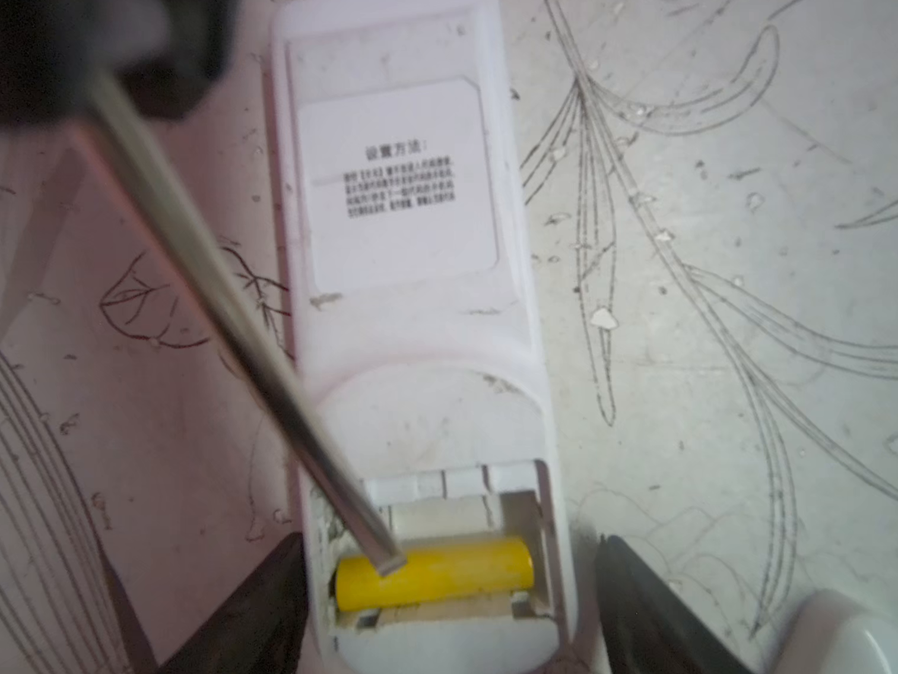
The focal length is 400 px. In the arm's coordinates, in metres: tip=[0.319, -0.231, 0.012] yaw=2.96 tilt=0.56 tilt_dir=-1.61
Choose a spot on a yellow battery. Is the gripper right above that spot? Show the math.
Yellow battery: pixel (447, 570)
Going straight down, the gripper lands at: (447, 563)
Error right in the picture ≈ 0.002 m
Error up in the picture ≈ 0.002 m
Picture right, in the arm's axes = (cos(yaw), sin(yaw)) = (cos(2.96), sin(2.96)) = (-0.984, 0.181)
Picture up, in the arm's axes = (-sin(yaw), cos(yaw)) = (-0.181, -0.984)
Move = error right × picture right + error up × picture up = 0.002 × (-0.984, 0.181) + 0.002 × (-0.181, -0.984) = (-0.002, -0.002) m
Goal = tip + move = (0.319, -0.231) + (-0.002, -0.002) = (0.317, -0.233) m
Distance to move = √((-0.002)² + (-0.002)²) = 0.003 m
Lined up (within 0.02 m)? 0.003 < 0.02, so yes
